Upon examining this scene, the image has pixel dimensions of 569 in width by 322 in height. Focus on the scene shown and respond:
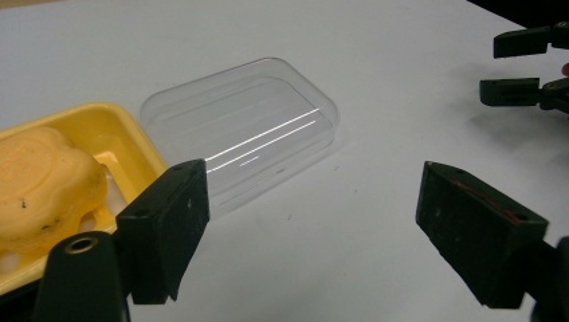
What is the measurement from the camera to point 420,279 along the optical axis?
235 millimetres

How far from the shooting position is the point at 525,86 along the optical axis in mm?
289

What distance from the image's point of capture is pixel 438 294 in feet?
0.753

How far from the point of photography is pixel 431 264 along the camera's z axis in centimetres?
24.2

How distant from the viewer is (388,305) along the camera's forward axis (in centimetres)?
22.2

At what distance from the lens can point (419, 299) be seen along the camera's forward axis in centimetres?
22.6

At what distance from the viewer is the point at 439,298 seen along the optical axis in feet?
0.748
